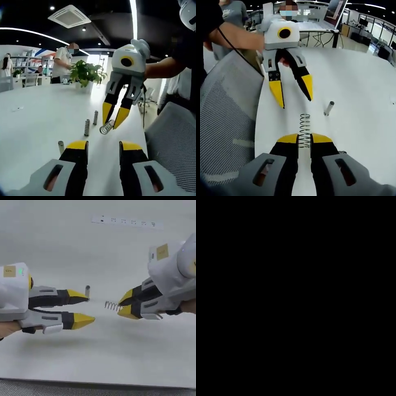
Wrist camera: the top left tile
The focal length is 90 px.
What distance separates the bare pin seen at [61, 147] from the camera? 0.135 m
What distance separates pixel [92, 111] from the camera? 0.450 m
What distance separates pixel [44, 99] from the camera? 0.519 m
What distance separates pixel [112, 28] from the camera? 2.609 m
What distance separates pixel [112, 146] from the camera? 0.218 m
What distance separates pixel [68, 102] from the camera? 0.528 m
